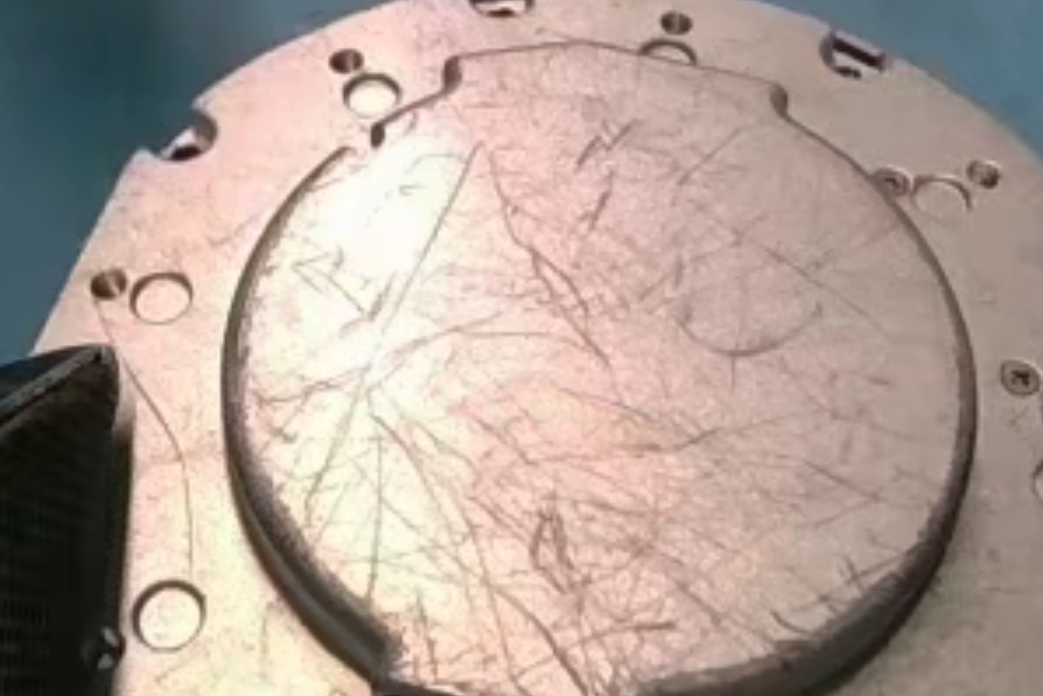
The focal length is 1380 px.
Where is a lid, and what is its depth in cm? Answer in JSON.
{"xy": [596, 473], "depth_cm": 9.3}
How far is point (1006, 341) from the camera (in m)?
0.106
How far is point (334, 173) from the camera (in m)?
0.111
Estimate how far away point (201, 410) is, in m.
0.104
